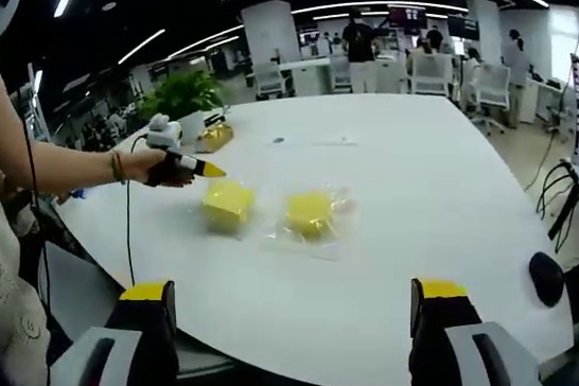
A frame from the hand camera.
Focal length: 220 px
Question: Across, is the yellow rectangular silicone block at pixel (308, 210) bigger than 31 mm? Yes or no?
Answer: yes

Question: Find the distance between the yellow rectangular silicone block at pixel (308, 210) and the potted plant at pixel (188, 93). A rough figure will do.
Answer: approx. 740 mm

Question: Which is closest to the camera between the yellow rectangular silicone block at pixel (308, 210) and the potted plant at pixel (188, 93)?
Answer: the yellow rectangular silicone block

